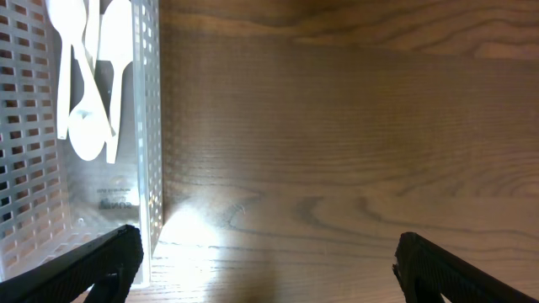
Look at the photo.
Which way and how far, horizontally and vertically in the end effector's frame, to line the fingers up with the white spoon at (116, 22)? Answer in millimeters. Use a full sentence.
The in-plane displacement from the gripper axis to the white spoon at (116, 22) amounts to 153 millimeters left and 75 millimeters up.
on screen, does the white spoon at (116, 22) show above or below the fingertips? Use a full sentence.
The white spoon at (116, 22) appears above the fingertips in the picture.
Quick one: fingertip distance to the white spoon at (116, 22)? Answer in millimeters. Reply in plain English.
Straight-line range from the fingertips to the white spoon at (116, 22): 286 millimeters.
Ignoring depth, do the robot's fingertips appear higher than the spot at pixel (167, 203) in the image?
No.
